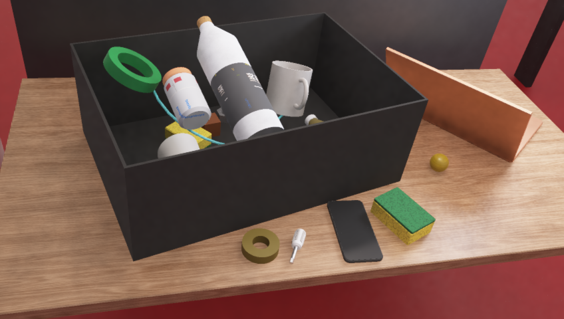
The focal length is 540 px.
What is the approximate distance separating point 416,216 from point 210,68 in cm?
49.8

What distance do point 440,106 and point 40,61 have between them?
1.042 meters

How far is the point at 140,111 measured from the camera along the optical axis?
4.061 ft

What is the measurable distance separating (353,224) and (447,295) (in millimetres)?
987

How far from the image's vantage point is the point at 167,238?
952 mm

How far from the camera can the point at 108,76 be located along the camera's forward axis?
3.752ft

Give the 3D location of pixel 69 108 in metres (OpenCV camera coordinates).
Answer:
(-0.501, -0.120, 1.263)

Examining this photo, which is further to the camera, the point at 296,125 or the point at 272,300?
the point at 272,300

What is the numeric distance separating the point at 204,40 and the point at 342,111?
17.13 inches

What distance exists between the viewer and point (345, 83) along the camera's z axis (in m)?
1.298

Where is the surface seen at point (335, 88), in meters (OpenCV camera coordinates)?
(0.134, -0.178, 1.343)

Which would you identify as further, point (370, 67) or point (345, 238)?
point (370, 67)

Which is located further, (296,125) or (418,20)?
(418,20)

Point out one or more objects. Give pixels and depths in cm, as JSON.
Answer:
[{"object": "bottle", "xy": [235, 83], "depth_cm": 99.5}, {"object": "laptop", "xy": [467, 109], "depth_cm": 123.5}, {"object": "phone", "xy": [354, 232], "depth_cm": 105.3}]

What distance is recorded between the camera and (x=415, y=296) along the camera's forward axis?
1.862 m

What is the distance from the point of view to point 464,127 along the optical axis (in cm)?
130.8

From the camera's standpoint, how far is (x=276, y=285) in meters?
0.960

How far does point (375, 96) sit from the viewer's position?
3.950 ft
